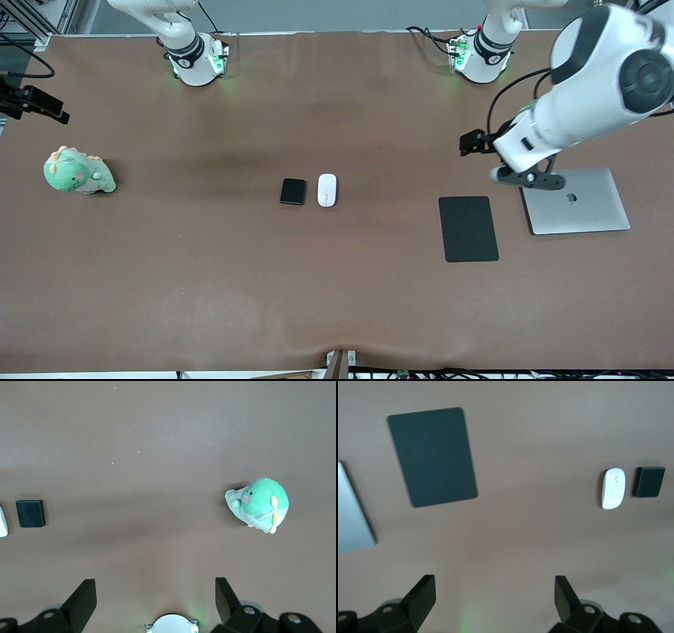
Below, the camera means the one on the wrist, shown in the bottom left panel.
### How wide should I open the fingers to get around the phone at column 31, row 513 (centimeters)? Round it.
8cm or so.

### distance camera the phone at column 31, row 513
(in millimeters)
Roughly 613mm from the viewpoint.

